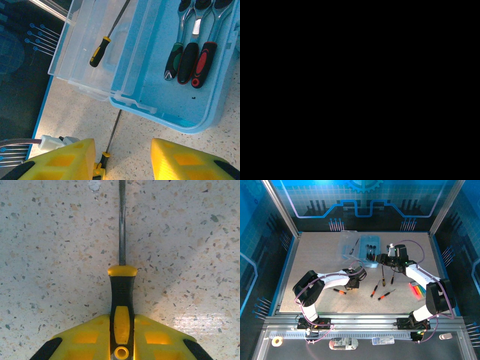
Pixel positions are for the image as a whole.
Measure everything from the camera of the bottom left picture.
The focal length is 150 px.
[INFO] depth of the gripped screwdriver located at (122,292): 3.2 inches
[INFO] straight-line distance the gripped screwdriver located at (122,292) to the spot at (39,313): 2.5 inches
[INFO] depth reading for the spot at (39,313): 4.0 inches
